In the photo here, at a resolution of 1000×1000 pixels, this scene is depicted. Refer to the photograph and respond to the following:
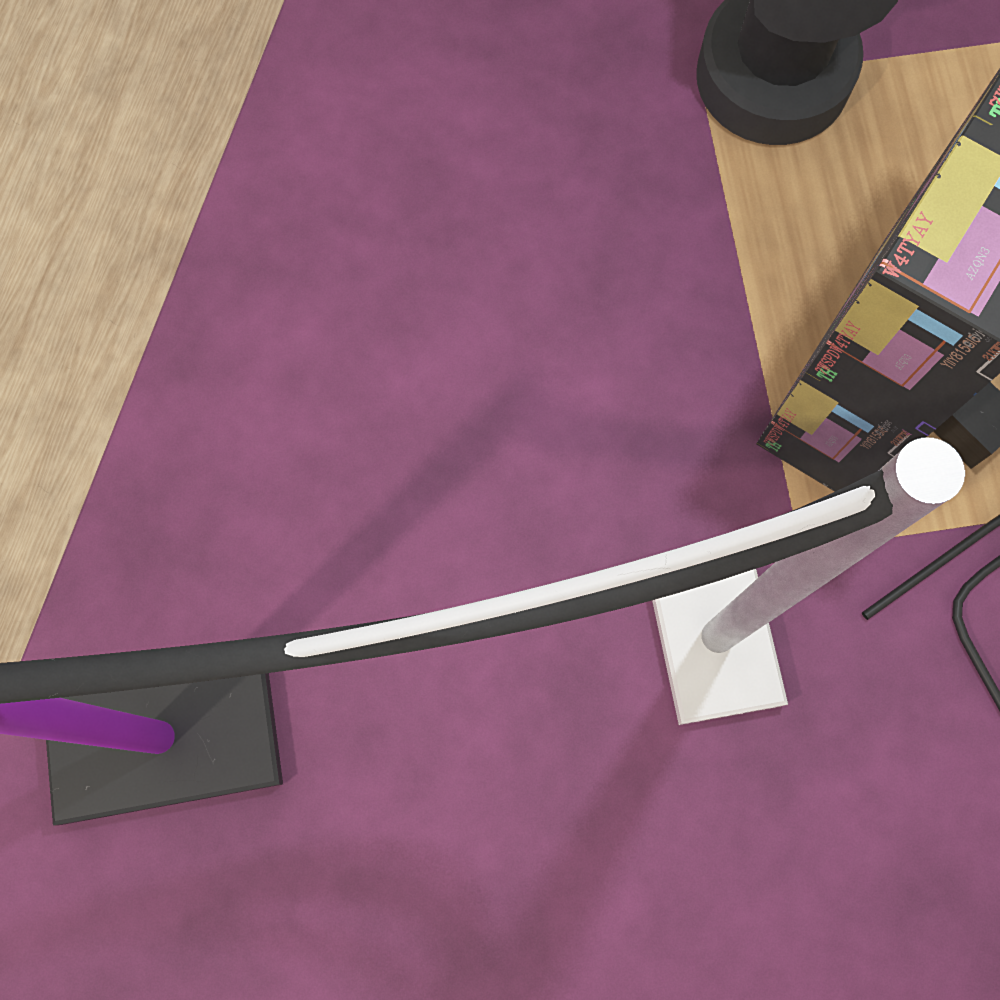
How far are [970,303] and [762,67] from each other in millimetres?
291

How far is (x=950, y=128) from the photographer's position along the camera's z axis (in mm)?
716

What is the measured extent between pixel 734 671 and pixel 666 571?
266 millimetres

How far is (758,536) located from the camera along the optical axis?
353 millimetres

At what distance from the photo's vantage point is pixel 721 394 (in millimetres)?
675

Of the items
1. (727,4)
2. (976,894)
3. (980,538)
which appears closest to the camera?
(976,894)

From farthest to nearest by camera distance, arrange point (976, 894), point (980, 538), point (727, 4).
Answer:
point (727, 4), point (980, 538), point (976, 894)

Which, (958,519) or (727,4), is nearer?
(958,519)

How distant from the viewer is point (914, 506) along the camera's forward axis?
314 mm

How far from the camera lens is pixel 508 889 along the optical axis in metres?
0.610

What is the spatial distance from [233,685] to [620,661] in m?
0.207

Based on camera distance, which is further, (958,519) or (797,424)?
(958,519)

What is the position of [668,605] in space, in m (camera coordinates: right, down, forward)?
(0.090, 0.056, 0.631)

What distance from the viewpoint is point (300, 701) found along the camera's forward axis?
634mm

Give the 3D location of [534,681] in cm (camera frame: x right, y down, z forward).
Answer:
(1.9, 9.8, 63.6)

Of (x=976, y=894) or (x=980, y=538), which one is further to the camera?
(x=980, y=538)

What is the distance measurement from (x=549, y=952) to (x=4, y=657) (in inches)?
42.32

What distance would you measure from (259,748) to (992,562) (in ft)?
1.336

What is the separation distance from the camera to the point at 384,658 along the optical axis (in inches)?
25.19

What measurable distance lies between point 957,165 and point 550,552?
11.54 inches

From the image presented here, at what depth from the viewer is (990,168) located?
45.8cm

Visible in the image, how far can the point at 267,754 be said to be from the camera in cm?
61.3

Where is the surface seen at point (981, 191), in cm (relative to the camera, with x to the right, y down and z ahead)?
(18.6, -11.9, 45.5)
